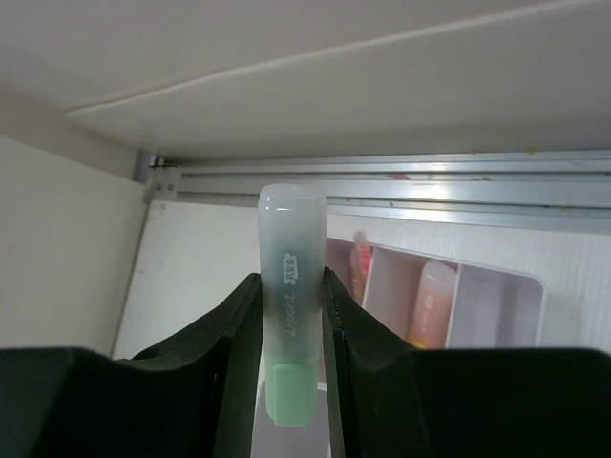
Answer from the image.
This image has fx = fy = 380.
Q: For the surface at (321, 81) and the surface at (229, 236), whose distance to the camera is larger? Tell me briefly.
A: That's the surface at (229, 236).
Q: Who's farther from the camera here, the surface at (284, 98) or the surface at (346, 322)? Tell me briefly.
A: The surface at (284, 98) lies farther out.
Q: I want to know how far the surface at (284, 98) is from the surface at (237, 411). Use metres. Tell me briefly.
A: Around 0.297 metres, point to point.
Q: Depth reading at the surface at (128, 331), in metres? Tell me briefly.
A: That's 0.552 metres.
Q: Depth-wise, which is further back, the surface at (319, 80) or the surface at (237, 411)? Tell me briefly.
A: The surface at (319, 80) sits farther back.
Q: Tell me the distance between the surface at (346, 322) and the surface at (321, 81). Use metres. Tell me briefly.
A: approx 0.248 metres
